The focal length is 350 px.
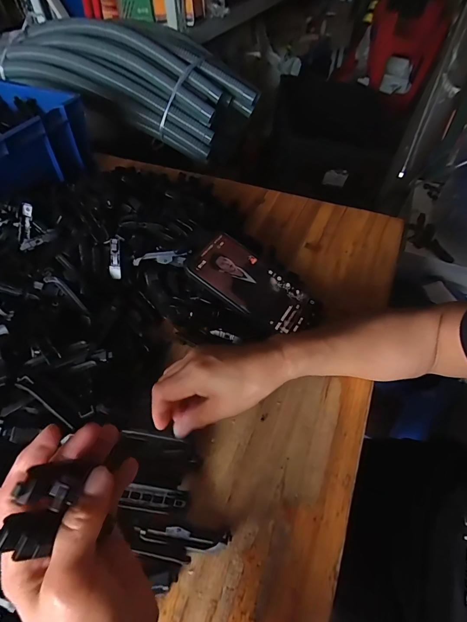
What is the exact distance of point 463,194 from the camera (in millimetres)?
804

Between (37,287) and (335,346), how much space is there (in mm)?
345

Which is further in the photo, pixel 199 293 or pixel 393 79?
pixel 393 79

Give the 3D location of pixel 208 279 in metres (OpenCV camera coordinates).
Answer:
(-0.029, -0.037, 0.399)

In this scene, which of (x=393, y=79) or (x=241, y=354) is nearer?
(x=241, y=354)

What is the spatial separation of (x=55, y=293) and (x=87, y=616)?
32.6 cm

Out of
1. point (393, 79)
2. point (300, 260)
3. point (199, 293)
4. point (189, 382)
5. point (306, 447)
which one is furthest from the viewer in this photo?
point (393, 79)

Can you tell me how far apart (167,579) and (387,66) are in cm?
285.6

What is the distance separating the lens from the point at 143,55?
738 millimetres

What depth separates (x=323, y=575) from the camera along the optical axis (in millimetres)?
269

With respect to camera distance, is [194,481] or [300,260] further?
[300,260]

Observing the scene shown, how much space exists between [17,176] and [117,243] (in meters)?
0.226

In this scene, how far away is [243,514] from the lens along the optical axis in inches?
11.66

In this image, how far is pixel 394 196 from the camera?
1.220 meters

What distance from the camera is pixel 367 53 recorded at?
2218 millimetres

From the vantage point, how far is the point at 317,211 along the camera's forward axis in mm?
577

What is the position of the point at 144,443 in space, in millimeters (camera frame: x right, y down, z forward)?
(-83, 123, 322)

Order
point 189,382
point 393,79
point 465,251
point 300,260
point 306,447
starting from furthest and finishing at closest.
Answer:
point 393,79 > point 465,251 > point 300,260 > point 306,447 > point 189,382

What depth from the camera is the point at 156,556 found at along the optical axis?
0.874 ft

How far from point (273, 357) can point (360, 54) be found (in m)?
2.683

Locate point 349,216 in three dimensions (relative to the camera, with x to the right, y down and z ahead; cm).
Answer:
(19.0, -15.4, 56.6)

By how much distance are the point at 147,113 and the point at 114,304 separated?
0.548m

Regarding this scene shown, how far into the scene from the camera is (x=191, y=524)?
0.952 feet
